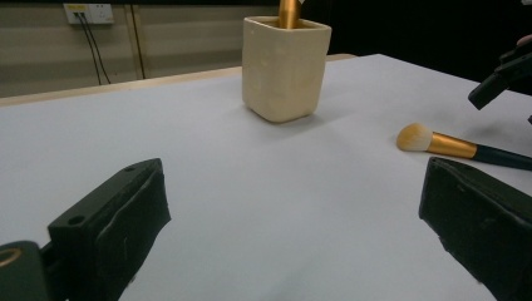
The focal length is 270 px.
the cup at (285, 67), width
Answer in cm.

Roughly 9.7 centimetres.

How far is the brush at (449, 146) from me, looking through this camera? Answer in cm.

Roughly 28.7 centimetres.

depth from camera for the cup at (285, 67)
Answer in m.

Roughly 0.285 metres.

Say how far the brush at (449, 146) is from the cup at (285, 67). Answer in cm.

Roughly 19.4 centimetres.

